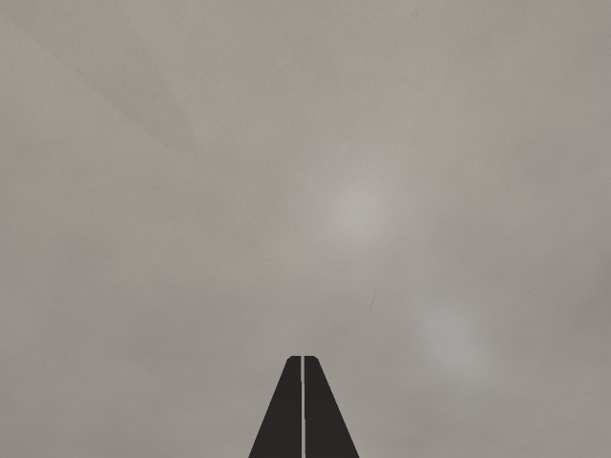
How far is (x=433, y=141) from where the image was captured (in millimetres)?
108

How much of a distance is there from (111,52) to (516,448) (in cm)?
23.7

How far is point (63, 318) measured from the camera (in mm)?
127

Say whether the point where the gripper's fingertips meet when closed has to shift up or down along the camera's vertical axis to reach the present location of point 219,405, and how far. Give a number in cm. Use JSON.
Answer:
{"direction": "down", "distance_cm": 4.1}

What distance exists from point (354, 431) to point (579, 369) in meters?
0.102

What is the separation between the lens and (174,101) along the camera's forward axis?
9.8cm

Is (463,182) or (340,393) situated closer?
(463,182)

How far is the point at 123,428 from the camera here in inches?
6.07

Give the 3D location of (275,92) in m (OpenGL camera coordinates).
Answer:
(-0.008, 0.037, -0.098)

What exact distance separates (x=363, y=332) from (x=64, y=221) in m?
0.108

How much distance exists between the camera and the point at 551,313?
0.466 ft

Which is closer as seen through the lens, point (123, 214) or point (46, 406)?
point (123, 214)

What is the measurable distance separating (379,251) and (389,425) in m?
0.093

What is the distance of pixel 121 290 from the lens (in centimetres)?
12.3

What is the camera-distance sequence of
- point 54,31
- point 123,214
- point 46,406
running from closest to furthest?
point 54,31, point 123,214, point 46,406

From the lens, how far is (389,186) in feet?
0.371

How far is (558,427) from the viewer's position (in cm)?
17.6

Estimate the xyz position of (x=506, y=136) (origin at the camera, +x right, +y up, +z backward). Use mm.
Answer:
(60, 28, -109)

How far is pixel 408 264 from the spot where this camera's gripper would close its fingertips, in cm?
5.7

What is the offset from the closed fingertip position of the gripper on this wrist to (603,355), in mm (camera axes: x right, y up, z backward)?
(128, -21, -67)

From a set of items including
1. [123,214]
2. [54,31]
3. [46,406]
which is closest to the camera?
[54,31]

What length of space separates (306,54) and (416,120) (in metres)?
0.036

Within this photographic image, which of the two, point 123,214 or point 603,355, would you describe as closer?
point 123,214

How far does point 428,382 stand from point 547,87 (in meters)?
0.119

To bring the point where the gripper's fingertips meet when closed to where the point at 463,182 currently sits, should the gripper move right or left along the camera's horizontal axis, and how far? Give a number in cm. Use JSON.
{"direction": "right", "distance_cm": 5.0}

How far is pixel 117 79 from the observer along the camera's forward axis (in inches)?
3.71

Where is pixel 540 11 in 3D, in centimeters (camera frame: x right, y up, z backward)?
(6.1, 5.6, -9.4)
